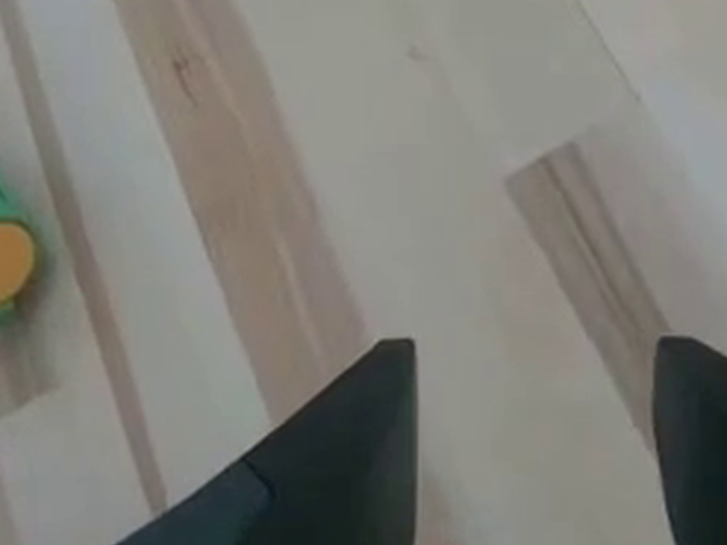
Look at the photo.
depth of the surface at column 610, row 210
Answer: 0.256 m
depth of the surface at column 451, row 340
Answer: 0.265 m
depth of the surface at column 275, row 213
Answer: 0.294 m
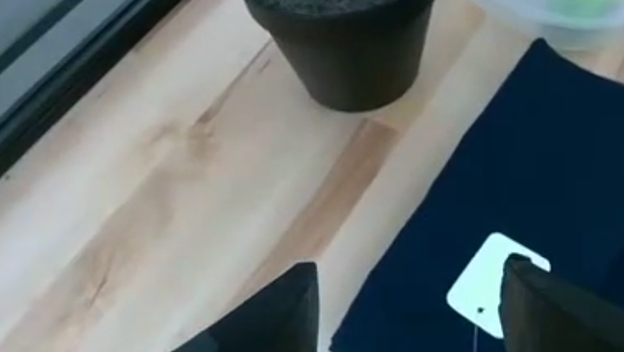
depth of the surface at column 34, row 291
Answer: 0.330 m
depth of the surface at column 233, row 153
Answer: 0.355 m
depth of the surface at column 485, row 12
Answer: 0.379 m
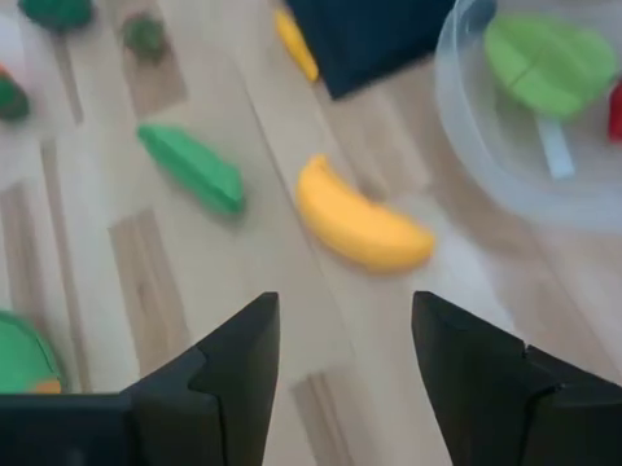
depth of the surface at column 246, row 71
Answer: 0.326 m
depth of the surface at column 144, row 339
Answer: 0.278 m
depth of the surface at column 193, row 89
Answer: 0.331 m
